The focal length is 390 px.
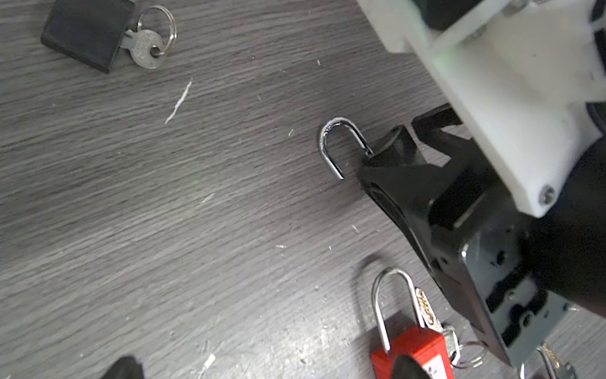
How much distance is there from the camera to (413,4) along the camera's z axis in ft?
0.386

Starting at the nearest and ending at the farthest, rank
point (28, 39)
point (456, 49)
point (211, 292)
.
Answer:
point (456, 49) → point (28, 39) → point (211, 292)

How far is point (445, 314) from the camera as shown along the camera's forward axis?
261 mm

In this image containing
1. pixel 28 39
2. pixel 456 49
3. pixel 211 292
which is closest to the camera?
pixel 456 49

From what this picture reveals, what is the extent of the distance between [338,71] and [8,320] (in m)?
0.195

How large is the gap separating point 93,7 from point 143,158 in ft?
0.209

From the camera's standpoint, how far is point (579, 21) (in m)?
0.117

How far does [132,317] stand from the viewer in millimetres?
168

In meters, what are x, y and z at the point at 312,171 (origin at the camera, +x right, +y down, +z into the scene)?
(0.005, -0.010, 0.215)

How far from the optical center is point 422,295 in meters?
0.249

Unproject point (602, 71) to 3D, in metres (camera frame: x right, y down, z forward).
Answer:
(0.087, -0.033, 0.121)

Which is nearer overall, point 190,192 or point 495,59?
point 495,59

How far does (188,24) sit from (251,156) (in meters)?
0.069

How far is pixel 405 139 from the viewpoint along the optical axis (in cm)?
23.3

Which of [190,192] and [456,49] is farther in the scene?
[190,192]

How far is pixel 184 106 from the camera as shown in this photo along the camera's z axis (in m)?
0.180

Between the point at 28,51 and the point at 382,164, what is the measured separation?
18.3 cm

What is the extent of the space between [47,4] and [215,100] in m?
0.083

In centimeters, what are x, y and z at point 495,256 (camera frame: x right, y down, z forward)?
(6.2, 2.0, 13.7)

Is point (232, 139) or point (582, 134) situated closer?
point (582, 134)

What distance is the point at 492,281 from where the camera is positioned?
13.8cm

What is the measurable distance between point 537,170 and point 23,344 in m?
0.198

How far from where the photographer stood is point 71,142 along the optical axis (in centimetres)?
15.6
